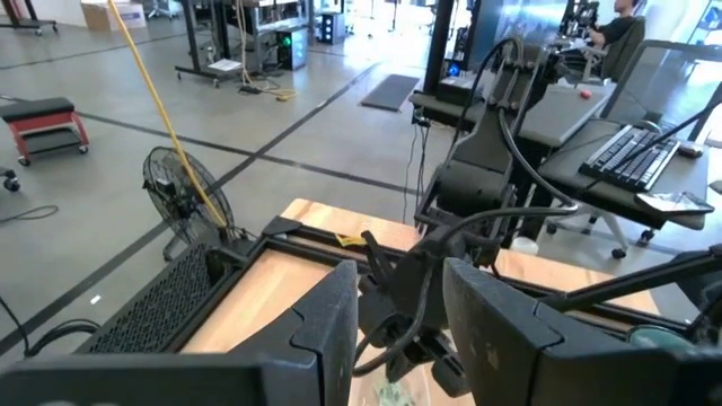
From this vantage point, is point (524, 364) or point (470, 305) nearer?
point (524, 364)

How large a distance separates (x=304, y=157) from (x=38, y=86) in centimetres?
296.3

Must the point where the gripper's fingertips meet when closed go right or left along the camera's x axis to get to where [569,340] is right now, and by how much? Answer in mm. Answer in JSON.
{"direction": "right", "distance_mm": 24}

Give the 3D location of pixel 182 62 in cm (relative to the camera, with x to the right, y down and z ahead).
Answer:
(-228.8, -181.9, 456.8)

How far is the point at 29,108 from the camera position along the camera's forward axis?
2.326 metres

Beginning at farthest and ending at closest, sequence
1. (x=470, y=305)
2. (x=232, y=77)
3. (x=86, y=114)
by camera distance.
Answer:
(x=232, y=77)
(x=86, y=114)
(x=470, y=305)

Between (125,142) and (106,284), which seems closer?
(106,284)

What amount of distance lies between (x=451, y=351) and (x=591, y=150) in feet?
3.065

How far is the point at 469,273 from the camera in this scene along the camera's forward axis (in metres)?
0.093

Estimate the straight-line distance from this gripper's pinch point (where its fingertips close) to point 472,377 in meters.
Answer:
0.035

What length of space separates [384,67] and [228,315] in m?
4.955

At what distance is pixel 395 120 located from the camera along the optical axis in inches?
141.52

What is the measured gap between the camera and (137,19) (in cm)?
541.6

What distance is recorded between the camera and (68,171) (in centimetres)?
237.0

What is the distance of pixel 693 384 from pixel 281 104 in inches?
154.29

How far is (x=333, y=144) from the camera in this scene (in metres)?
3.030

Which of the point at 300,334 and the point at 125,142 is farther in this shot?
the point at 125,142

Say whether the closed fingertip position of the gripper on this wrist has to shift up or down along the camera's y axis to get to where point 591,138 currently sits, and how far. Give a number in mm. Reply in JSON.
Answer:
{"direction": "up", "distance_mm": 227}

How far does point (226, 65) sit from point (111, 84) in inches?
47.17

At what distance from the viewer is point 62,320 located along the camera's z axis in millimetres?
1475

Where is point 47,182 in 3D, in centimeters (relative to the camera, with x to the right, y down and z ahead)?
(-198.1, -15.5, 226.6)

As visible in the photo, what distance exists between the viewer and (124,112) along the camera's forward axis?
10.598ft

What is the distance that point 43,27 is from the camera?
5283 millimetres

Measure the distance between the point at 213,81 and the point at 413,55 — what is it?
9.439ft

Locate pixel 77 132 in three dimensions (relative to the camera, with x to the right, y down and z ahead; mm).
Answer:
(-2093, -544, 2640)

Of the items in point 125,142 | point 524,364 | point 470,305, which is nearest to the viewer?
point 524,364

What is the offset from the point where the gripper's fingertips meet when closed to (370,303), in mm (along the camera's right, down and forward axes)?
(-4, 73, 239)
